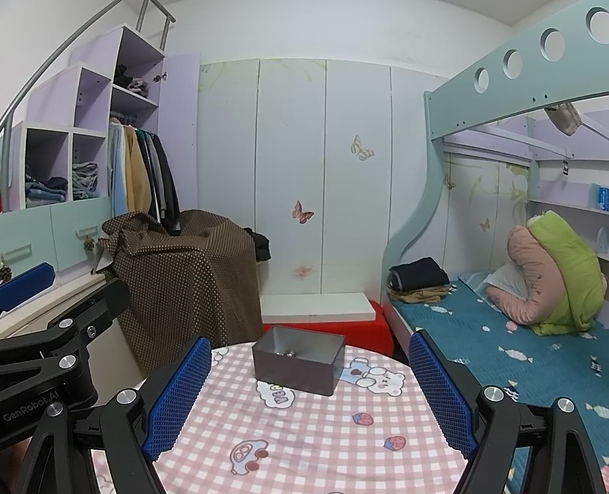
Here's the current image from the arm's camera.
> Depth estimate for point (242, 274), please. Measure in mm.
Close to 1194 millimeters.
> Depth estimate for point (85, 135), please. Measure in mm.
Close to 848 millimeters.
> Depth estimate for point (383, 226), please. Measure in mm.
Close to 1688 millimeters.
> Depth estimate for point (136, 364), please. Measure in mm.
Close to 1044 millimeters.
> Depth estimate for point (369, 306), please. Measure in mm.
Close to 1547 millimeters.
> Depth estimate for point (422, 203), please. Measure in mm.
Close to 1631 millimeters.
